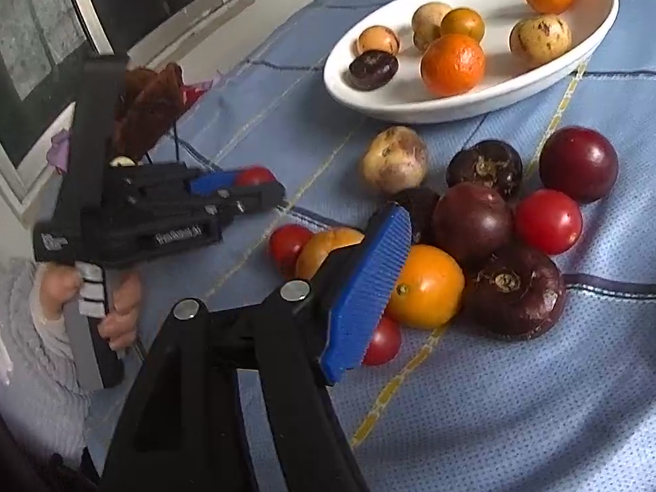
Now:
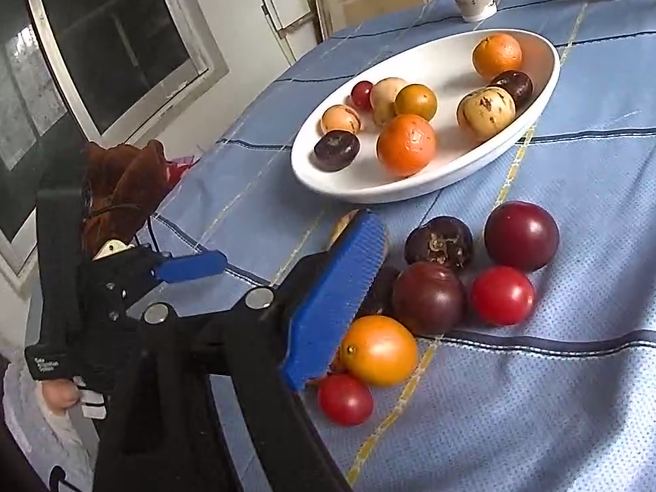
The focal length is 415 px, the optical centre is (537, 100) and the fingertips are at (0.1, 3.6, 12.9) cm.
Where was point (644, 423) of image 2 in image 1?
out of view
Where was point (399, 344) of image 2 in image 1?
[440, 280]
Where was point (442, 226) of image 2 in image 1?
[491, 149]
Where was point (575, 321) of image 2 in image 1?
[631, 260]
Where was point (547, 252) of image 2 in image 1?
[607, 181]
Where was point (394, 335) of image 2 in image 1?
[436, 270]
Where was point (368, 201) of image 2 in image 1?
[407, 119]
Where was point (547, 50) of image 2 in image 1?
out of view
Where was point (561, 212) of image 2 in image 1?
[617, 145]
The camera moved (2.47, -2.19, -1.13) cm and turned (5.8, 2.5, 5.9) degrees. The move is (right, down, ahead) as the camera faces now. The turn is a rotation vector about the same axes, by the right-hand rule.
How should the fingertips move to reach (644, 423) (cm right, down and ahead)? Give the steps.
Same point in image 1: out of view, so can't triangulate
Estimated depth: about 12.0 cm
Right of the camera: about 4.1 cm
Down from the camera: about 12.5 cm
From the fingertips = (right, down, depth) - fingertips = (4.1, 12.5, 12.0) - (0.1, 3.6, 12.9) = (4.0, 8.9, -0.9) cm
Would closing now pinch that exact spot? no
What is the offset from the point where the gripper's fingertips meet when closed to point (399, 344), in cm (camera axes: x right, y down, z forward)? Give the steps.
Same point in image 1: (440, 280)
Lens distortion: too large to triangulate
Estimated depth: about 15.6 cm
Right of the camera: about -6.2 cm
Down from the camera: about 11.0 cm
From the fingertips = (right, down, depth) - fingertips = (-6.2, 11.0, 15.6) - (0.1, 3.6, 12.9) = (-6.3, 7.4, 2.7) cm
Would closing now pinch that exact spot? no
